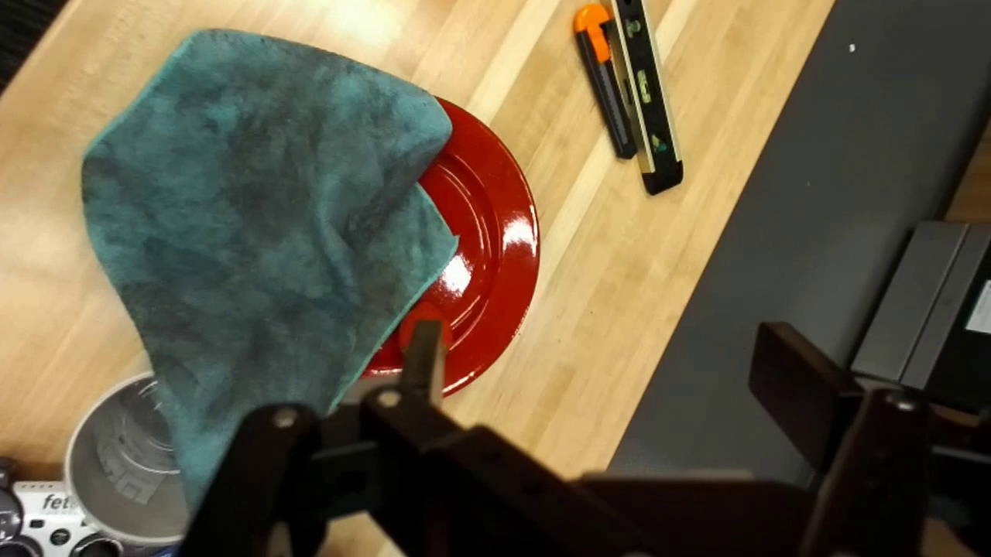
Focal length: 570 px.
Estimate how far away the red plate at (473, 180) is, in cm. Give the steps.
Real size ≈ 21.8 cm
Edges: (467, 384), (486, 127)
Size in the image = √((486 - 467)² + (384 - 127)²) = 258 px
Distance from the camera = focal length × real size / size in the image = 570 × 21.8 / 258 = 48.2 cm
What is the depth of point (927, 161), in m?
2.419
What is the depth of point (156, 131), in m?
0.383
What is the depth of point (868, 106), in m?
2.210
